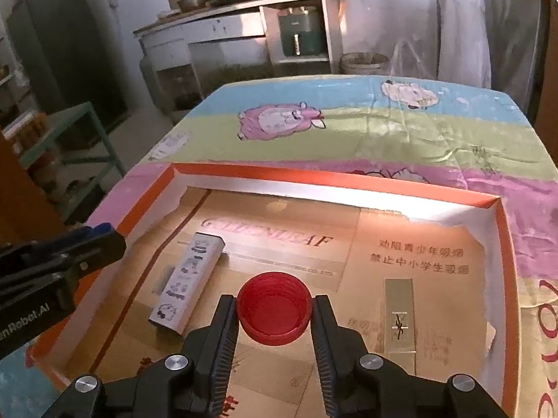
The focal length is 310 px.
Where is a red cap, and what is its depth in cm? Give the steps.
Pixel: (275, 302)
Edges: (274, 271), (274, 345)
Span in the image = 345 − 271 = 74 px
Actual span ≈ 3.0 cm
Distance from the camera = focal length × actual span / span in the image = 310 × 3.0 / 74 = 12.6 cm
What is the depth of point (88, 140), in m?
2.12
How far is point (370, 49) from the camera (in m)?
1.65
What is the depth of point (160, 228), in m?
0.27
